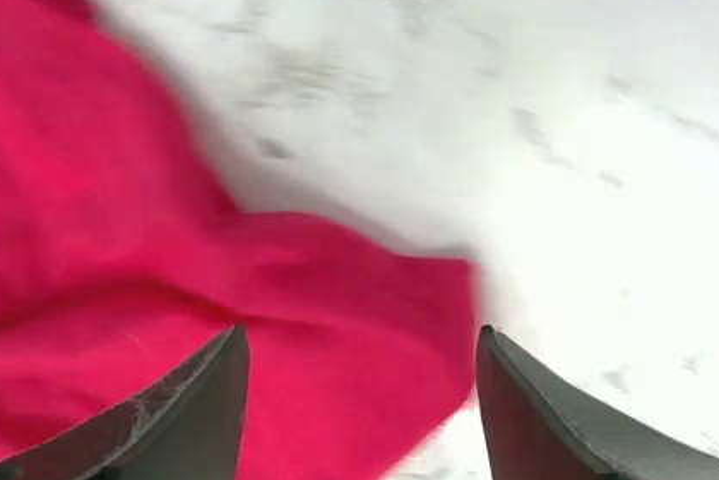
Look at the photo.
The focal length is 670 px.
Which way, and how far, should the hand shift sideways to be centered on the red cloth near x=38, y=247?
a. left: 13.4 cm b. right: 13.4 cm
a
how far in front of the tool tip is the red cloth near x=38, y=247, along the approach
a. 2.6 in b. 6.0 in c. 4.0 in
c
